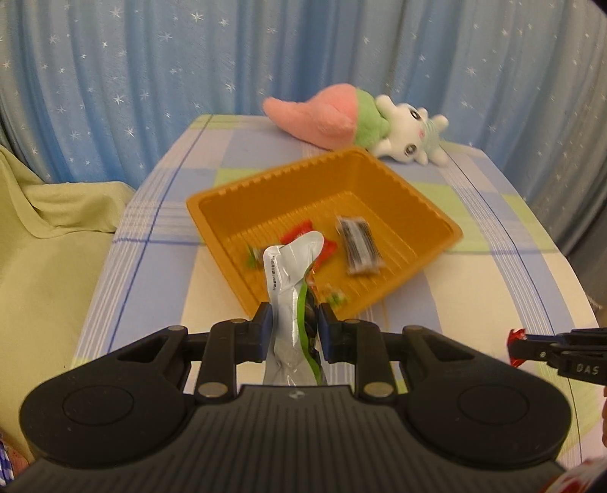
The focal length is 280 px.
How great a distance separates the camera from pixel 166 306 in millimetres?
288

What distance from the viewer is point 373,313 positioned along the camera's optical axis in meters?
0.30

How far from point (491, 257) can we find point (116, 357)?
48.2 centimetres

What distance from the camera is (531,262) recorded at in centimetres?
37.5

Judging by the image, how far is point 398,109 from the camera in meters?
0.49

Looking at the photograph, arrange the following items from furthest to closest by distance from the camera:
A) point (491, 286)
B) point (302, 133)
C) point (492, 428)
point (302, 133), point (491, 286), point (492, 428)

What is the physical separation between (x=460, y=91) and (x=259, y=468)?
0.87 m

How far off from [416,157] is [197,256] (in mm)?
475

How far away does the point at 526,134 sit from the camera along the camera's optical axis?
27.33 inches

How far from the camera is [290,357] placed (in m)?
0.13

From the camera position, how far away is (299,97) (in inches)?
27.84

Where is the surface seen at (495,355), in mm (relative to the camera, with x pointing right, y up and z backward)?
(245, -142, -264)

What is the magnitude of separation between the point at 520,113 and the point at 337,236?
870mm

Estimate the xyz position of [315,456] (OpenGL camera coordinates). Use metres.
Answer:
(0.003, -0.040, -0.041)

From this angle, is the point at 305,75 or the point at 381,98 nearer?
the point at 381,98

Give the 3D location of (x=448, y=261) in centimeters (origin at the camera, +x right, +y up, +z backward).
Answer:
(21.9, -3.0, -36.7)

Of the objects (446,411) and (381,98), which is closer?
(446,411)

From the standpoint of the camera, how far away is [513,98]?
63.0 cm

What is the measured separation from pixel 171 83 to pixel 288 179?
547mm

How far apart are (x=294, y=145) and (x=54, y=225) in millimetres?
942

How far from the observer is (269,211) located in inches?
14.91

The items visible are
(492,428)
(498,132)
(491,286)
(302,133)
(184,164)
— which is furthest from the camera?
(498,132)

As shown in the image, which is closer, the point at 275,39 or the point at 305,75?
the point at 275,39
